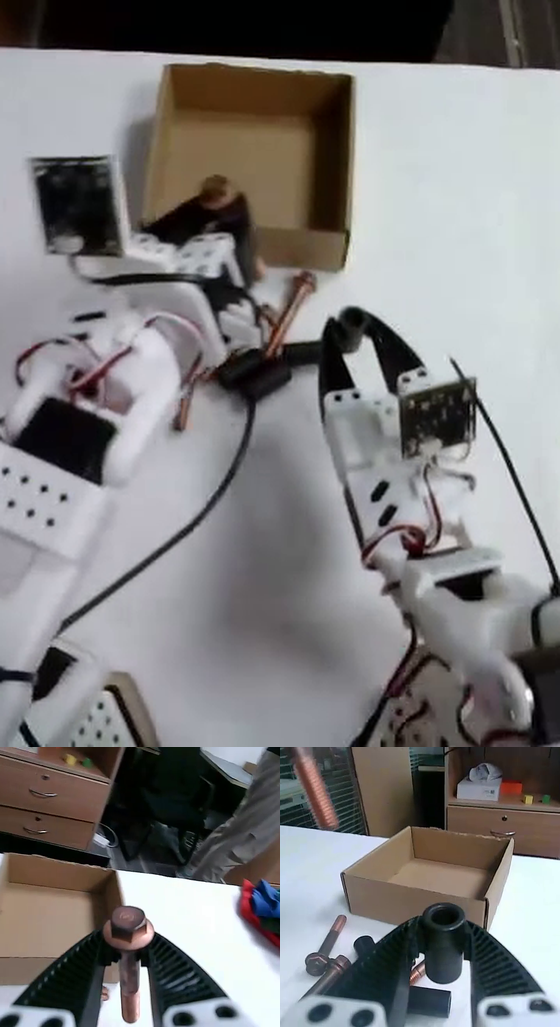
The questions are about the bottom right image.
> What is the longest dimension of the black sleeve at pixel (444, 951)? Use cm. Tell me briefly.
Looks like 4.1 cm.
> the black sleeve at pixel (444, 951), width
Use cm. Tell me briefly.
The black sleeve at pixel (444, 951): about 1.8 cm.
